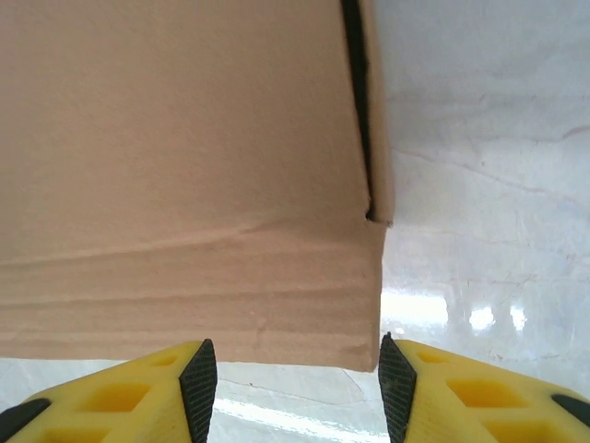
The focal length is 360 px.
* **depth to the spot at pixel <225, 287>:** 0.19 m
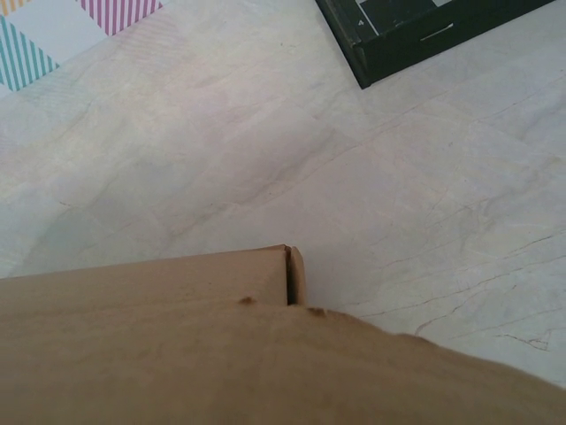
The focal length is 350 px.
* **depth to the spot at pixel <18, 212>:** 0.37 m
